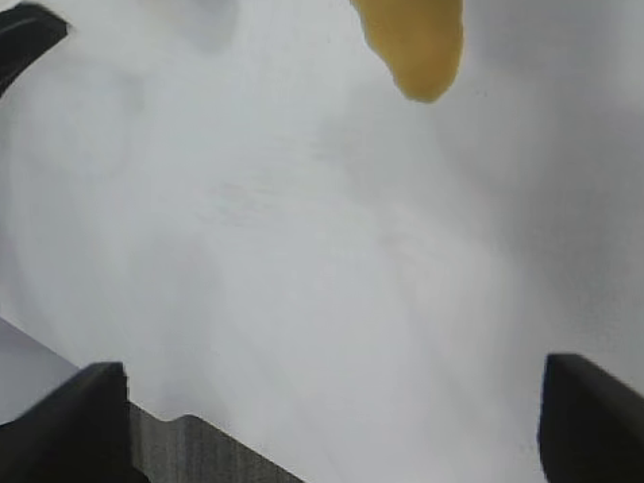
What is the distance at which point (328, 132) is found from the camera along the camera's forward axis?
383 millimetres

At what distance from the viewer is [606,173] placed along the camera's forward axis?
0.931 ft

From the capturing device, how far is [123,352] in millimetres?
569

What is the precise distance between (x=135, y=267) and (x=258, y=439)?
17.1 cm

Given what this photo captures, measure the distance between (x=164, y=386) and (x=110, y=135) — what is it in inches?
7.83

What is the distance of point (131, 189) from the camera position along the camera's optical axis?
52.9cm

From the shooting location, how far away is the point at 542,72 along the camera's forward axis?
297 millimetres

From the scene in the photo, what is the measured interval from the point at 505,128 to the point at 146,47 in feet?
0.93

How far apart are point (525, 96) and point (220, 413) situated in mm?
304

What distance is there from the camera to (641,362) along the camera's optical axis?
0.28m

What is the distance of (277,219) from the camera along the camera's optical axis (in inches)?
16.49

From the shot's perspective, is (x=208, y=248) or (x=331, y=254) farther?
(x=208, y=248)

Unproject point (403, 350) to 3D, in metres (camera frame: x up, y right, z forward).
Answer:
(-0.057, 0.043, 0.364)

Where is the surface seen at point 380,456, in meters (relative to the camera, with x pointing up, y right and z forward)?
(-0.118, 0.032, 0.384)

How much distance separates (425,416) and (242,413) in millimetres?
155

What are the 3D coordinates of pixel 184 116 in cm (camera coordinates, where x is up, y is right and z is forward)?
(8.5, -9.4, 47.1)

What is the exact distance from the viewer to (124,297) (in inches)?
21.90

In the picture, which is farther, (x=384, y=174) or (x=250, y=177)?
(x=250, y=177)

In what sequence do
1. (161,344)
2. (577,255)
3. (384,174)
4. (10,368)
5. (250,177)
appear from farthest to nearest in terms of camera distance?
(10,368) → (161,344) → (250,177) → (384,174) → (577,255)

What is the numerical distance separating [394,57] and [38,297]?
466 millimetres

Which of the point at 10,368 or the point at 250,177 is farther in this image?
the point at 10,368

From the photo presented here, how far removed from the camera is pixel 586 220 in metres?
0.29

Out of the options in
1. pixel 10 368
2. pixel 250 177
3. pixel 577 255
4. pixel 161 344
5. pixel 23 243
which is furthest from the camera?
pixel 10 368
